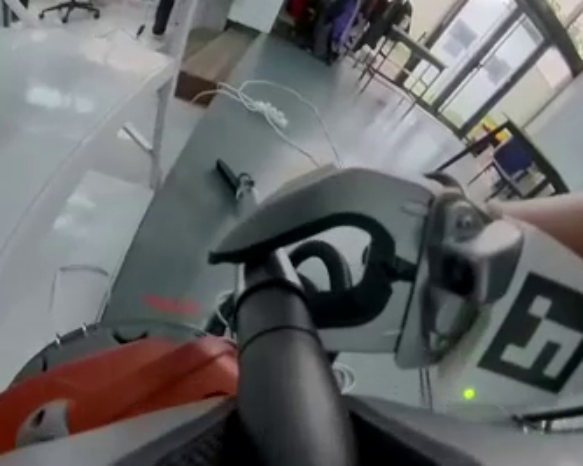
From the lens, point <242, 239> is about 124 millimetres away.
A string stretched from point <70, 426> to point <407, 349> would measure 202 millimetres.
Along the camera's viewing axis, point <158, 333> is 243 millimetres out.
